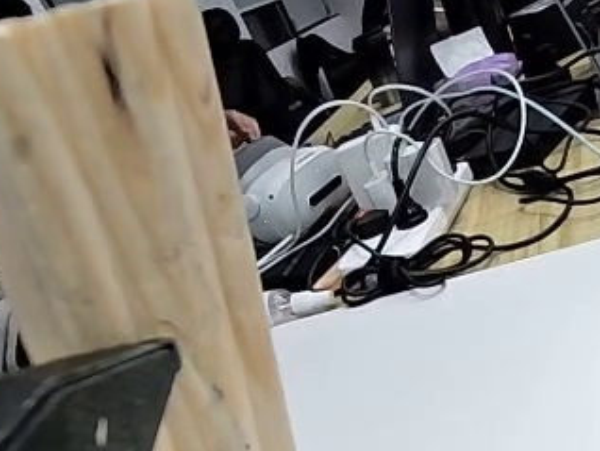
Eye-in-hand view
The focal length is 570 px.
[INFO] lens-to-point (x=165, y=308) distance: 9.8 centimetres.
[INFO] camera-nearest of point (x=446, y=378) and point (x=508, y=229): Point (x=446, y=378).
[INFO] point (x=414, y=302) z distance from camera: 46.2 centimetres.
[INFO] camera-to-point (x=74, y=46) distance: 9.3 centimetres.
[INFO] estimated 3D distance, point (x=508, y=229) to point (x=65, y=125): 48.1 centimetres.
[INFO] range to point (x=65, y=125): 9.3 centimetres.
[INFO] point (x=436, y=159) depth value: 56.5 centimetres.
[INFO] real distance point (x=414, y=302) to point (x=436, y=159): 16.9 centimetres.
